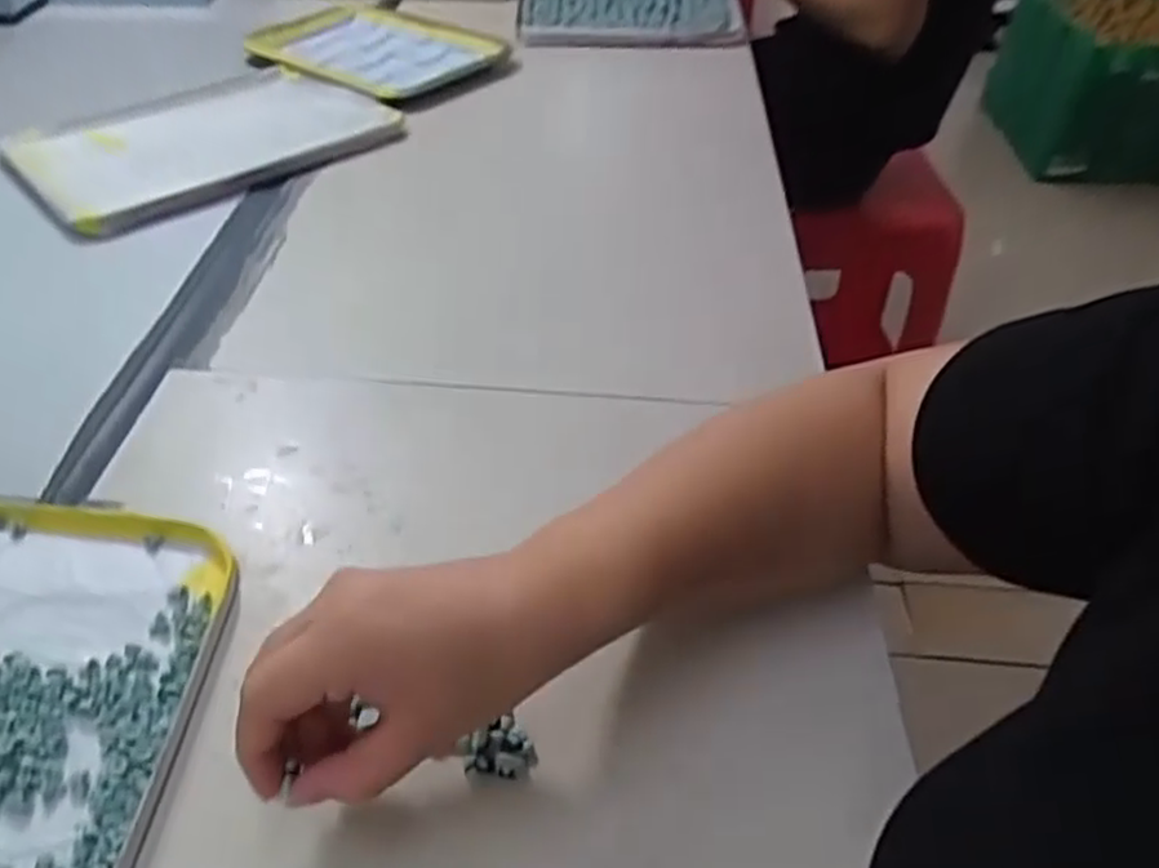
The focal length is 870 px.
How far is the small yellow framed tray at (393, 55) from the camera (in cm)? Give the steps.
Edges: (246, 40), (509, 57)
Physical span: about 27.7 cm
Span in the image = sqrt((509 - 246)^2 + (57 - 40)^2) = 264 px
Distance = focal length * physical span / span in the image = 870 * 27.7 / 264 = 91.3 cm
